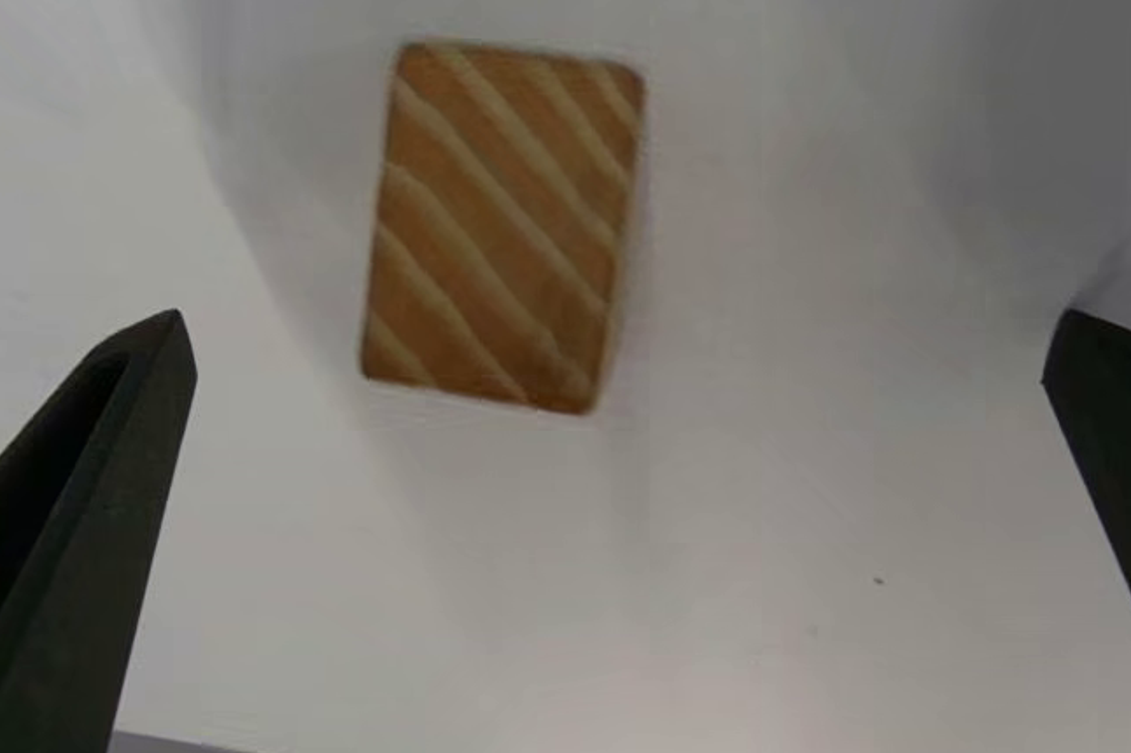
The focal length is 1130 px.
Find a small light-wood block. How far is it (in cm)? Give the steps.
Position in the image: (505, 228)
Opposite edges: (480, 400), (522, 50)
Size in the image = sqrt((522 - 480)^2 + (400 - 50)^2) = 353 px
Actual size: about 3.6 cm
Distance from the camera = focal length * actual size / size in the image = 1130 * 3.6 / 353 = 11.5 cm
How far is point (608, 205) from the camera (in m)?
0.114
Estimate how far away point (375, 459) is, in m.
0.191
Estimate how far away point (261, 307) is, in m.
0.161
